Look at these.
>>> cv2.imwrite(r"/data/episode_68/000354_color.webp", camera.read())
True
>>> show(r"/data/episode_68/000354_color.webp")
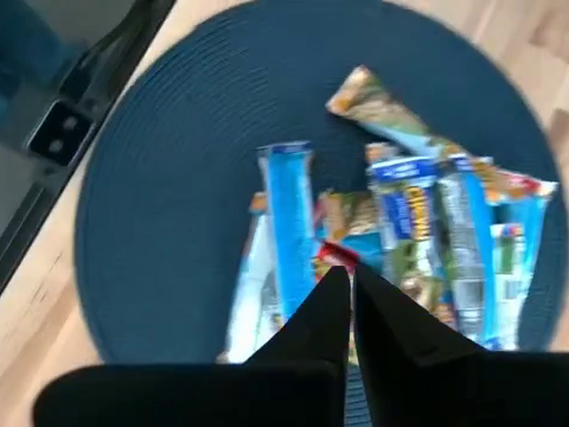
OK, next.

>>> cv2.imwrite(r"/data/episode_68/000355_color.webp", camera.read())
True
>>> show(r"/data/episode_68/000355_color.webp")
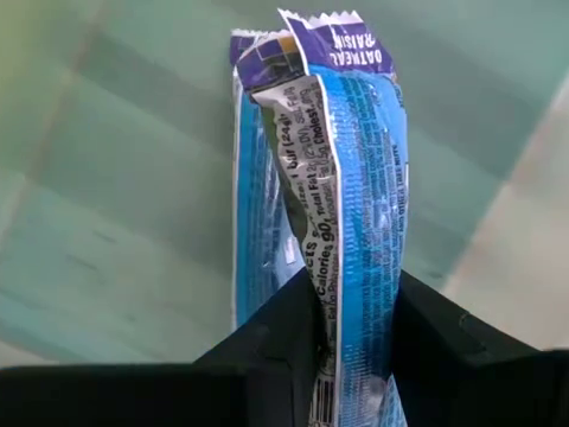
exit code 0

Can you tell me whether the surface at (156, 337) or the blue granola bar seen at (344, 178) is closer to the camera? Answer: The blue granola bar seen at (344, 178) is nearer the lens.
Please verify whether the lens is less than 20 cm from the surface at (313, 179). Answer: yes
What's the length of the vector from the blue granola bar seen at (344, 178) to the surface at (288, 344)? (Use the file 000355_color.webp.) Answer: roughly 3.3 cm
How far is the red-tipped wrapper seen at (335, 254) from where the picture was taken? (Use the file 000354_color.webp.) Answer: 26.7 cm from the camera.
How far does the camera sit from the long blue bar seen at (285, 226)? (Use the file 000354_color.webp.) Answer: 27.0 cm from the camera.
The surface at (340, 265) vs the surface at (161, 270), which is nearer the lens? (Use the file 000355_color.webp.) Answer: Pretty sure it's the surface at (340, 265).
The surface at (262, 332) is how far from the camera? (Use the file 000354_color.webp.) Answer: Looks like 26.7 cm.
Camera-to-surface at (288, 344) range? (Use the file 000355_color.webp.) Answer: Roughly 6.3 cm from the viewpoint.
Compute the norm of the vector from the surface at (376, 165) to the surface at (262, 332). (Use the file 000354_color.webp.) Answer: 13.7 cm
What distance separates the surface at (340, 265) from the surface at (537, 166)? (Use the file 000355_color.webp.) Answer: Approximately 11.6 cm.
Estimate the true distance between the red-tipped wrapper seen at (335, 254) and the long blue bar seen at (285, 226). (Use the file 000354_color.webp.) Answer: 3.9 cm
